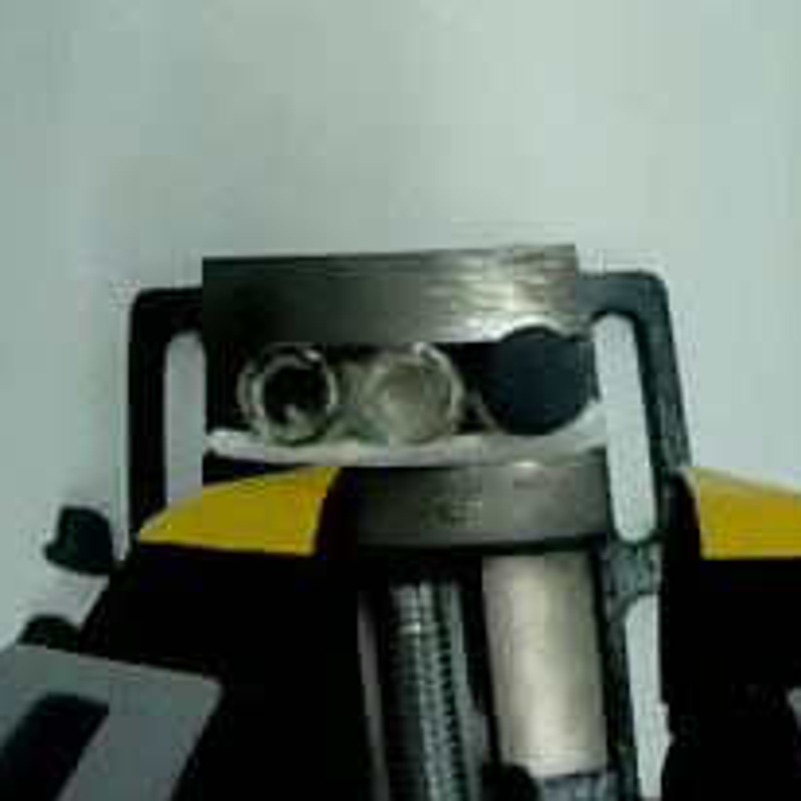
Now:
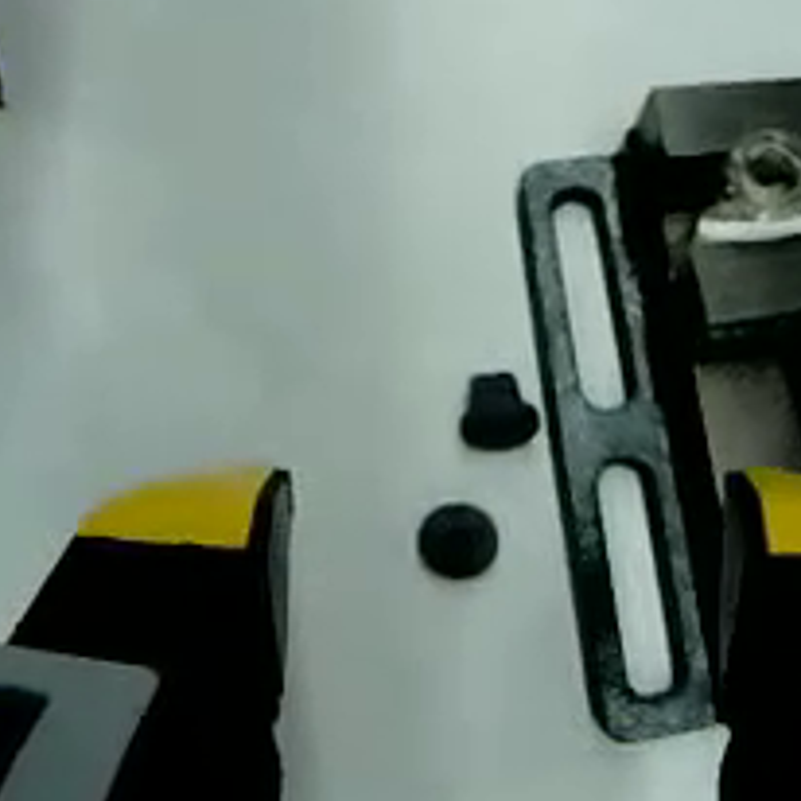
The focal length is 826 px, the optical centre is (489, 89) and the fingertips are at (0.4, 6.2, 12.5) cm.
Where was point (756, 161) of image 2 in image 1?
[276, 374]
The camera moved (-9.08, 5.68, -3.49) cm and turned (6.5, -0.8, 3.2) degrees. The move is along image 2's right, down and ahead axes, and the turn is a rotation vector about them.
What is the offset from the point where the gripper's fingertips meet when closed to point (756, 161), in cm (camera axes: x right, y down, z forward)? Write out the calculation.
Match in image 1: (276, 374)
Lens distortion: noticeable, but triangulation still works here
Without the rotation = (276, 374) rotated by (-6.5, 0.8, -3.2) degrees = (298, 494)
Shift in x = 298 - 756 = -458 px
Pixels from centre = 298 - 489 = -191 px
Depth = (focal length · move right - pixels from centre · move ahead) / shift = (826 · (-9.08) - (-191) · (-3.49)) / (-458) = (-7500.08 - 666.59) / (-458) = -8166.67 / (-458) = 17.8 cm
Right of the camera ≈ 6.0 cm
Down from the camera ≈ 1.6 cm
From the fingertips = (right, down, depth) - fingertips = (6.0, 1.6, 17.8) - (0.4, 6.2, 12.5) = (5.6, -4.6, 5.3) cm
Would closing now pinch that exact spot? no
